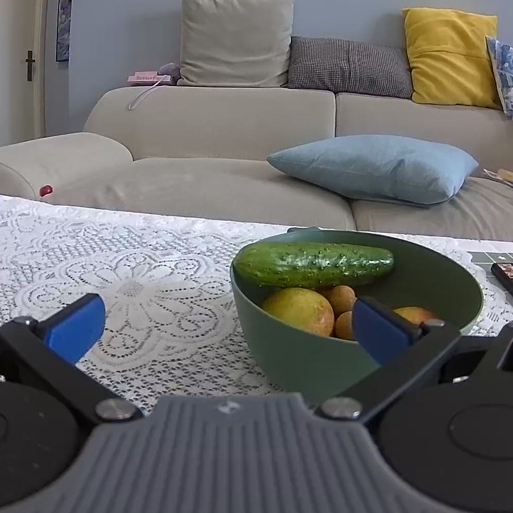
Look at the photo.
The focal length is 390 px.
Which half of the picture (right or left) would you mask so that the part of the green bowl at pixel (436, 272) stays visible? Answer in JSON.
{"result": "left"}
Moving sideways, through which edge could the blue cushion at pixel (374, 169) leave the frame only after the longer trip: right or left? Answer in JSON.
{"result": "left"}
